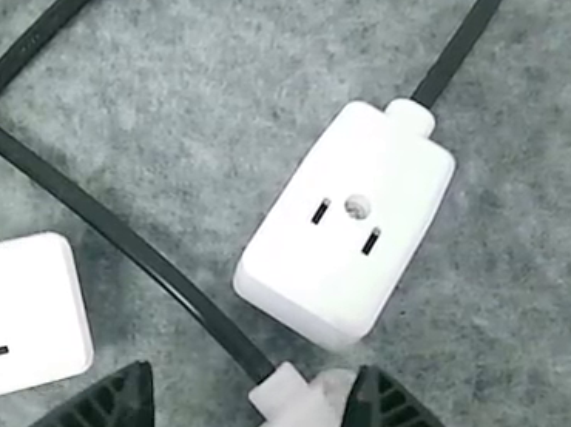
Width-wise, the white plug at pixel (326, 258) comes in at 2.9cm.
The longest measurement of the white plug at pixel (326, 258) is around 5.9cm.
